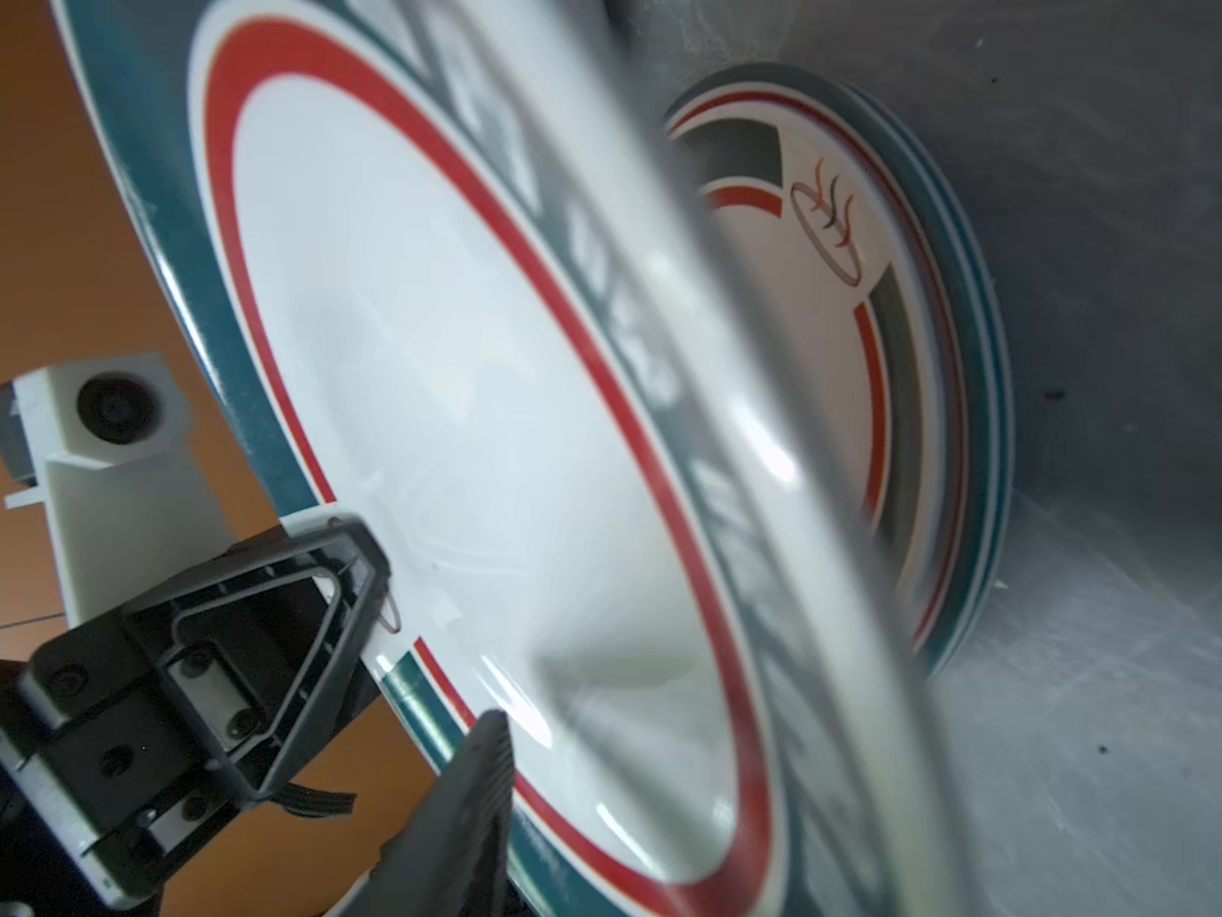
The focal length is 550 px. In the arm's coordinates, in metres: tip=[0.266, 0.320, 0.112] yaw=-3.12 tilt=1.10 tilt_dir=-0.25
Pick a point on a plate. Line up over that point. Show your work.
Plate: pixel (828, 196)
Going straight down, the gripper lands at: (929, 631)
Gap right in the image ≈ -0.040 m
Gap up in the image ≈ 0.093 m
Image right, in the arm's axes = (cos(yaw), sin(yaw)) = (cos(-3.12), sin(-3.12)) = (-1.000, -0.022)
Image up, in the arm's axes = (-sin(yaw), cos(yaw)) = (0.022, -1.000)
Move = gap right × image right + gap up × image up = -0.040 × (-1.000, -0.022) + 0.093 × (0.022, -1.000) = (0.042, -0.092) m
Target = tip + move = (0.266, 0.320) + (0.042, -0.092) = (0.308, 0.228) m
Length of the move = √(0.042² + (-0.092)²) = 0.101 m
Lined up before the move (within 0.02 m)? 0.101 ≥ 0.02, so no
